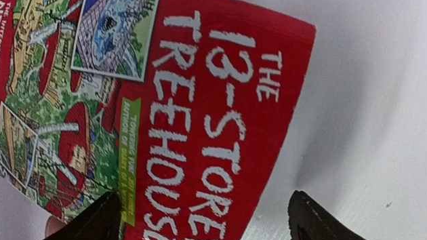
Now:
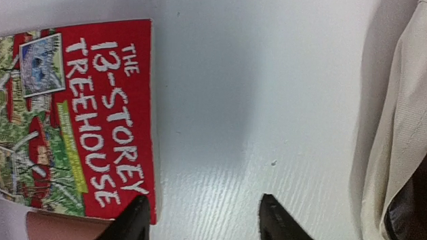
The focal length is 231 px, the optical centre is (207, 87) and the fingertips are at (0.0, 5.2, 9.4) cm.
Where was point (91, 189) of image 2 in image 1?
[141, 225]
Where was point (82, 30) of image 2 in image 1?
[200, 0]
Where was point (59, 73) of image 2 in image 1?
[140, 53]
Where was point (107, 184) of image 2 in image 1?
[166, 228]
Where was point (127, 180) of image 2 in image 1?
[197, 234]
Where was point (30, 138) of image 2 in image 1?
[65, 129]
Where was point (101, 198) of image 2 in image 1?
[150, 239]
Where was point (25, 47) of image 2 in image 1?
out of view
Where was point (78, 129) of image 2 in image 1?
[148, 148]
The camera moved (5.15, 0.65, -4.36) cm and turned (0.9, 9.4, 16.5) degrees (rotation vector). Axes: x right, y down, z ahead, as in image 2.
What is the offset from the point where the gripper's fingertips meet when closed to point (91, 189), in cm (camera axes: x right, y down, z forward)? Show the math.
In image 1: (141, 225)
Lens distortion: large, but it has little effect on this depth
Corrected for the turn = (141, 225) rotated by (-0.9, -9.4, -16.5) degrees = (144, 256)
Parallax in y = 256 − 189 = 67 px
Pixels from centre = 256 − 87 = 169 px
Depth = (focal length × move down − pixels from centre × move ahead) ÷ parallax = (231 × 0.65 − 169 × (-4.36)) ÷ 67 = (150.15 − (-736.84)) ÷ 67 = 886.99 ÷ 67 = 13.2 cm
Right of the camera ≈ -7.8 cm
Down from the camera ≈ 6.9 cm
Offset = (right, down, depth) − fingertips = (-7.8, 6.9, 13.2) − (0.0, 5.2, 9.4) = (-7.8, 1.7, 3.8) cm
Between the fingers? no
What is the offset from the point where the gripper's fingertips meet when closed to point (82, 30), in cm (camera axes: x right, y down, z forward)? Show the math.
In image 1: (200, 0)
Lens distortion: too large to triangulate
Estimated depth ≈ 13.2 cm
Right of the camera ≈ -8.1 cm
Down from the camera ≈ -3.7 cm
Offset = (right, down, depth) − fingertips = (-8.1, -3.7, 13.2) − (0.0, 5.2, 9.4) = (-8.1, -8.9, 3.8) cm
Between the fingers? no
